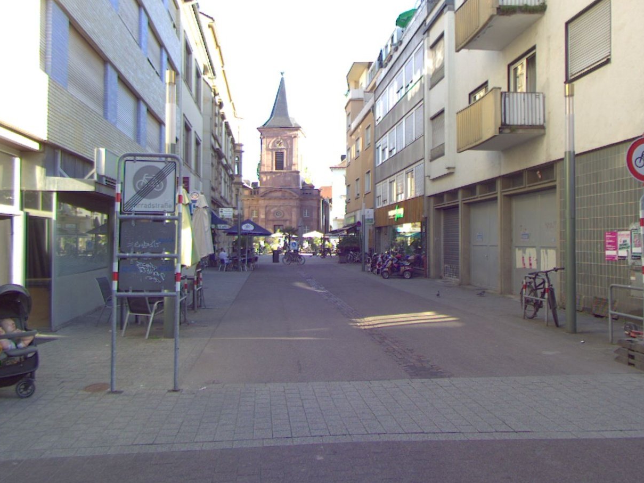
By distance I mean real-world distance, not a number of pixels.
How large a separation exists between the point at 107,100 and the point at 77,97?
2411mm

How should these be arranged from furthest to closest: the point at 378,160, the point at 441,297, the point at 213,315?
the point at 378,160
the point at 441,297
the point at 213,315

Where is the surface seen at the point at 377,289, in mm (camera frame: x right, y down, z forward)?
(1872, 1539, 17452)

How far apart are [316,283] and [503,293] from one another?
25.5 ft

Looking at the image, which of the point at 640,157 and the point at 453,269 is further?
the point at 453,269

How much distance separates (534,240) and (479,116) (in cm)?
388

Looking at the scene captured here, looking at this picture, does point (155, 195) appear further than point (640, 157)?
No

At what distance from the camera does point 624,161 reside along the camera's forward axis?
6967 millimetres

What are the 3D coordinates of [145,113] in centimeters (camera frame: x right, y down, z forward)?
(-594, -414, 1749)

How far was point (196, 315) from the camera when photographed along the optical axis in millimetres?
10976

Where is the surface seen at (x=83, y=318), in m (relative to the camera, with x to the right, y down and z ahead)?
(-4.67, 1.44, 10.32)

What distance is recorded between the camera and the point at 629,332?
898 centimetres

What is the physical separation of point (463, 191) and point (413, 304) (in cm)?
859

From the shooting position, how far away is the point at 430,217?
2415 cm

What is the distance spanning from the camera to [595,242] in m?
11.9

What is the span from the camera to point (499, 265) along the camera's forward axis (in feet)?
55.9

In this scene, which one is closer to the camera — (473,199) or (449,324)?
(449,324)

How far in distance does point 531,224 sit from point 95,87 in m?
12.4

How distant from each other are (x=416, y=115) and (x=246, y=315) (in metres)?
17.5

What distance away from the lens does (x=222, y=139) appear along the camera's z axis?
4715 cm

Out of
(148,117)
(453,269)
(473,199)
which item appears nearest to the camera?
(148,117)

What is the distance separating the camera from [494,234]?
17.3 meters

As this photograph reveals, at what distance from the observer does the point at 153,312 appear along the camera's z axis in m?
11.1
